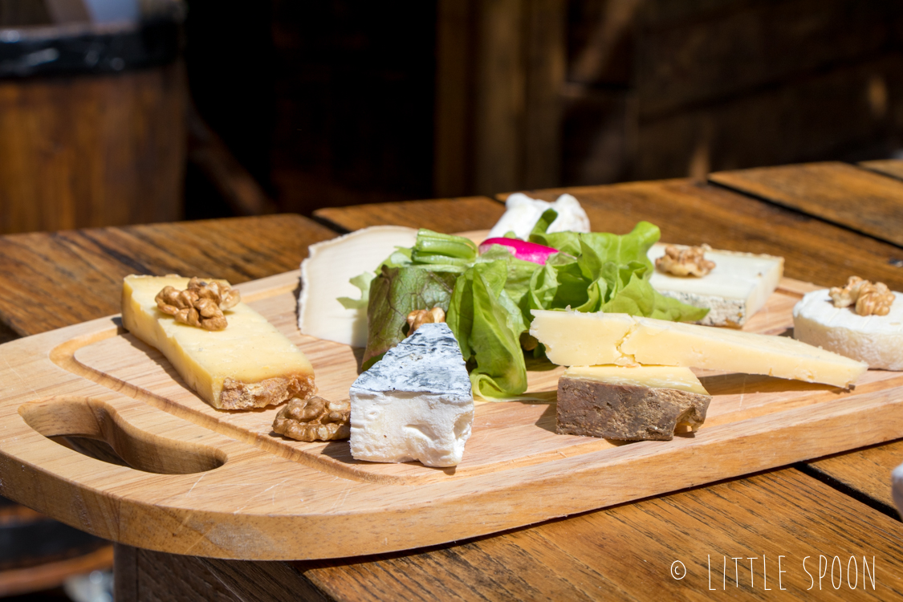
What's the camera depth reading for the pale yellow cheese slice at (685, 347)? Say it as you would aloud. twenty-two inches
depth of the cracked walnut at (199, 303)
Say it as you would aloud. twenty-four inches
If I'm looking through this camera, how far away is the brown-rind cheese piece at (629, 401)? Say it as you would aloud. twenty-one inches
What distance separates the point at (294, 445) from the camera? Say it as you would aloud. twenty-one inches
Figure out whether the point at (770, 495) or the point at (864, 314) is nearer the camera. the point at (770, 495)
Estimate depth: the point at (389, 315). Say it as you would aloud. twenty-four inches
